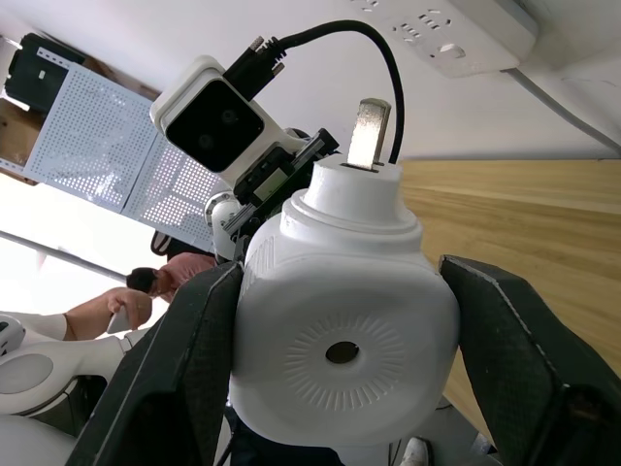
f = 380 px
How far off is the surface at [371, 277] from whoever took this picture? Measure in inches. Looks like 3.2 in.
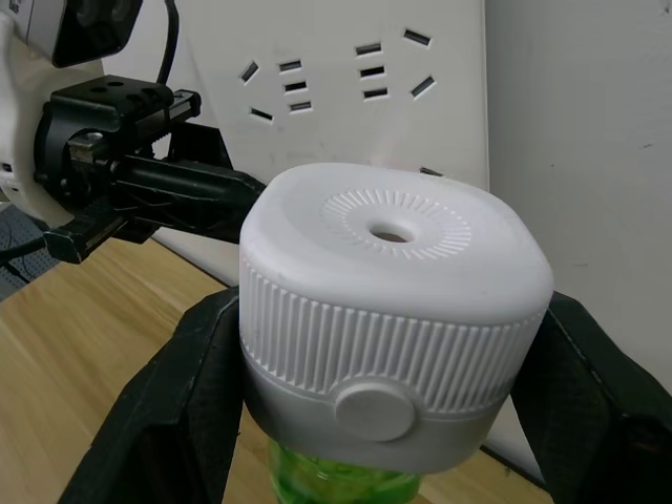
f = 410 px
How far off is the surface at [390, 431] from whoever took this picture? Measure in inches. Looks like 2.7 in.
